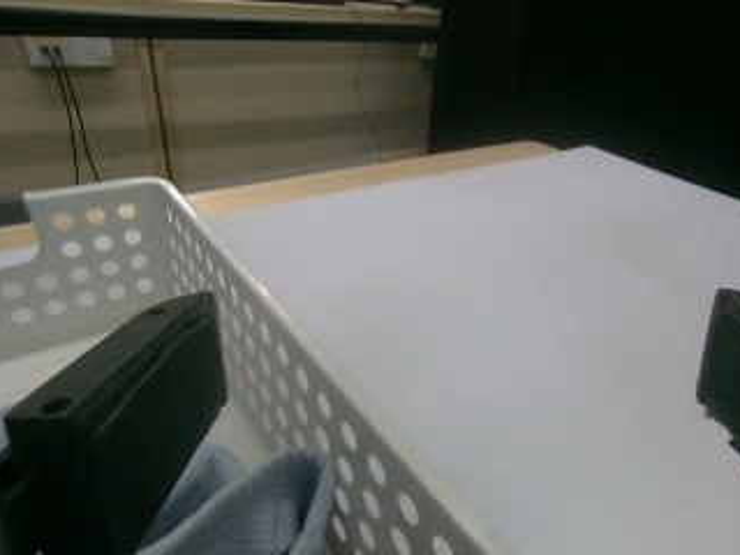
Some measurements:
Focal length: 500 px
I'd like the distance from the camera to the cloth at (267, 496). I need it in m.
About 0.163 m
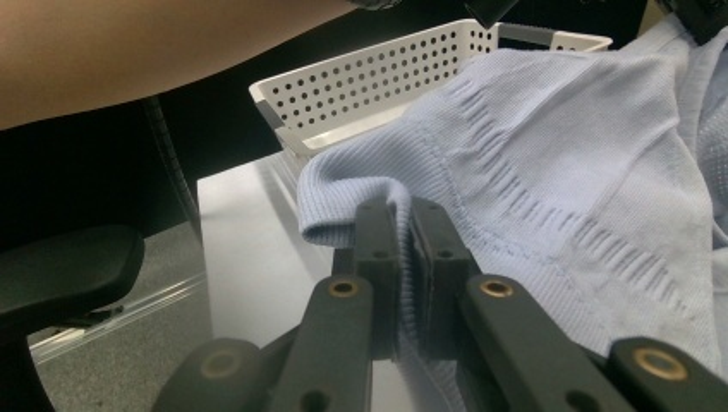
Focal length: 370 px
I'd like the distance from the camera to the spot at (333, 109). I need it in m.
About 0.454 m
